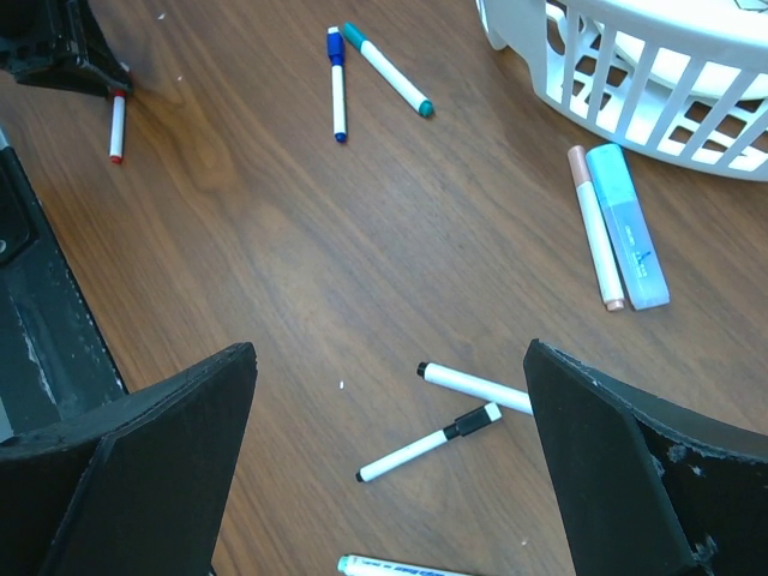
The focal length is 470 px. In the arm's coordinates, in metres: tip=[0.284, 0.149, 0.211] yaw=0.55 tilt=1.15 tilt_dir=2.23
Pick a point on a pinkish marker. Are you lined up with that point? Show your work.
Pinkish marker: pixel (594, 222)
Spot straight below the gripper: (457, 389)
Error right in the picture ≈ 0.100 m
Error up in the picture ≈ 0.112 m
Picture right, in the arm's axes = (cos(yaw), sin(yaw)) = (cos(0.55), sin(0.55)) = (0.853, 0.523)
Picture up, in the arm's axes = (-sin(yaw), cos(yaw)) = (-0.523, 0.853)
Move = error right × picture right + error up × picture up = 0.100 × (0.853, 0.523) + 0.112 × (-0.523, 0.853) = (0.027, 0.148) m
Target = tip + move = (0.284, 0.149) + (0.027, 0.148) = (0.311, 0.297) m
Distance to move = √(0.027² + 0.148²) = 0.150 m
Lined up (within 0.02 m)? 0.150 ≥ 0.02, so no
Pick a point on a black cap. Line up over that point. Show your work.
Black cap: pixel (474, 421)
Spot straight below the gripper: (457, 389)
Error right in the picture ≈ 0.012 m
Error up in the picture ≈ -0.023 m
Picture right, in the arm's axes = (cos(yaw), sin(yaw)) = (cos(0.55), sin(0.55)) = (0.853, 0.523)
Picture up, in the arm's axes = (-sin(yaw), cos(yaw)) = (-0.523, 0.853)
Move = error right × picture right + error up × picture up = 0.012 × (0.853, 0.523) + (-0.023) × (-0.523, 0.853) = (0.022, -0.013) m
Target = tip + move = (0.284, 0.149) + (0.022, -0.013) = (0.306, 0.136) m
Distance to move = √(0.022² + (-0.013)²) = 0.026 m
Lined up to begin with (within 0.02 m)? 0.026 ≥ 0.02, so no
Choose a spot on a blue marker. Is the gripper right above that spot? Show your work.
Blue marker: pixel (339, 102)
Spot straight below the gripper: (457, 389)
Error right in the picture ≈ -0.093 m
Error up in the picture ≈ 0.242 m
Picture right, in the arm's axes = (cos(yaw), sin(yaw)) = (cos(0.55), sin(0.55)) = (0.853, 0.523)
Picture up, in the arm's axes = (-sin(yaw), cos(yaw)) = (-0.523, 0.853)
Move = error right × picture right + error up × picture up = -0.093 × (0.853, 0.523) + 0.242 × (-0.523, 0.853) = (-0.206, 0.158) m
Target = tip + move = (0.284, 0.149) + (-0.206, 0.158) = (0.078, 0.307) m
Distance to move = √((-0.206)² + 0.158²) = 0.260 m
Lined up (within 0.02 m)? 0.260 ≥ 0.02, so no
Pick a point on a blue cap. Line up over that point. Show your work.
Blue cap: pixel (335, 46)
Spot straight below the gripper: (457, 389)
Error right in the picture ≈ -0.096 m
Error up in the picture ≈ 0.296 m
Picture right, in the arm's axes = (cos(yaw), sin(yaw)) = (cos(0.55), sin(0.55)) = (0.853, 0.523)
Picture up, in the arm's axes = (-sin(yaw), cos(yaw)) = (-0.523, 0.853)
Move = error right × picture right + error up × picture up = -0.096 × (0.853, 0.523) + 0.296 × (-0.523, 0.853) = (-0.237, 0.202) m
Target = tip + move = (0.284, 0.149) + (-0.237, 0.202) = (0.047, 0.351) m
Distance to move = √((-0.237)² + 0.202²) = 0.311 m
Lined up to begin with (within 0.02 m)? 0.311 ≥ 0.02, so no
